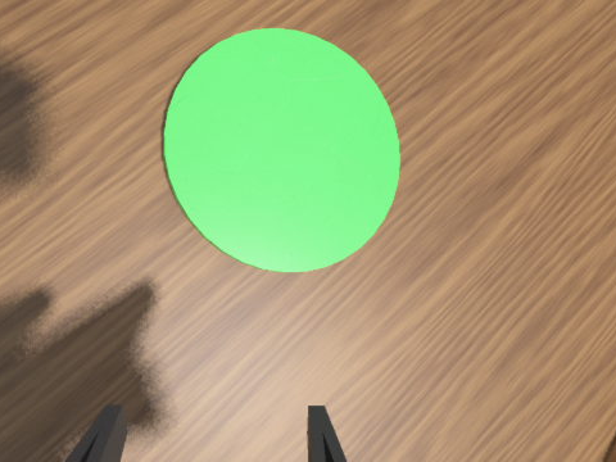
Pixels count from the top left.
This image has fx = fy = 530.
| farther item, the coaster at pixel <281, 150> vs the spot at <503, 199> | The spot at <503, 199> |
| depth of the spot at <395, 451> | 194 millimeters |
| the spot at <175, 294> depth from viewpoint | 171 millimeters |
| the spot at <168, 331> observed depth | 170 millimeters |
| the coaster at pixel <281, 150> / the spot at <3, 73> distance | 91 millimeters |
